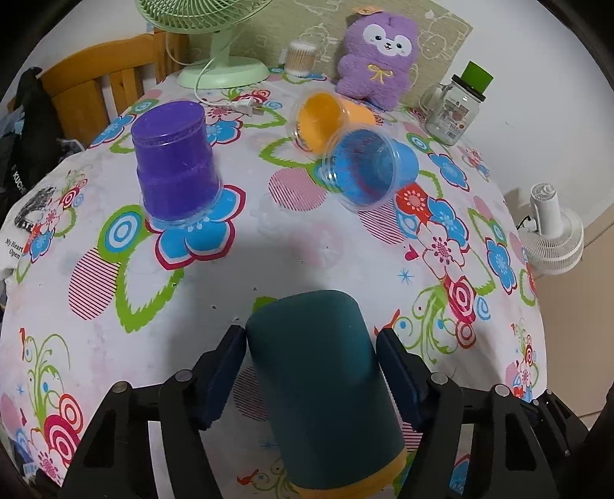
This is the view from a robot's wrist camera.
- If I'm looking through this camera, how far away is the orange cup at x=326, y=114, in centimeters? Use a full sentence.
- The estimated depth of the orange cup at x=326, y=114 from the camera is 21.9 cm.
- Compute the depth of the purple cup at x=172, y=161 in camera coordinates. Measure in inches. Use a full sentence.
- The z-distance from the camera to the purple cup at x=172, y=161 is 4.9 in.
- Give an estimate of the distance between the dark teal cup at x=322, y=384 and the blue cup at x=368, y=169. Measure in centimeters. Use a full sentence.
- The segment joining the dark teal cup at x=322, y=384 and the blue cup at x=368, y=169 has a length of 20.2 cm.
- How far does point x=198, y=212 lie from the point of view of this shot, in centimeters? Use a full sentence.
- Looking through the camera, point x=198, y=212 is about 17.2 cm away.
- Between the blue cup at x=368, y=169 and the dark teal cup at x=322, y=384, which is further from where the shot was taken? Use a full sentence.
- Of the dark teal cup at x=322, y=384 and the blue cup at x=368, y=169, the camera is farther from the blue cup.
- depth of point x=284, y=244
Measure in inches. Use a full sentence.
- The distance from the camera to point x=284, y=244 is 7.2 in.
